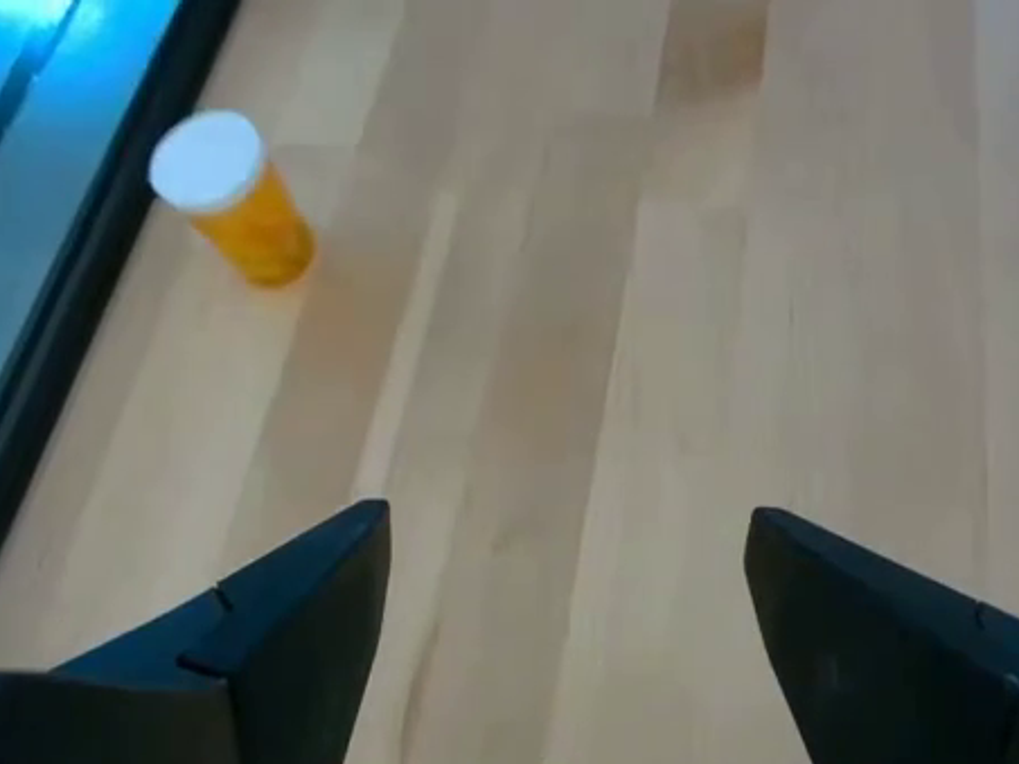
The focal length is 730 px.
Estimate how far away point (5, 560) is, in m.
0.306
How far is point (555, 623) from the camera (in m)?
0.266
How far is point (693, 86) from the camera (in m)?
0.345
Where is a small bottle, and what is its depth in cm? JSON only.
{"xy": [215, 179], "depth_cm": 27.9}
